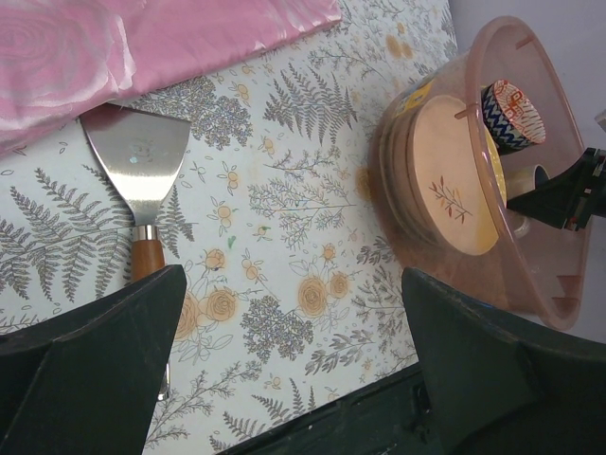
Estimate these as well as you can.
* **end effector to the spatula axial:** 15.5 cm.
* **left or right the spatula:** Left.
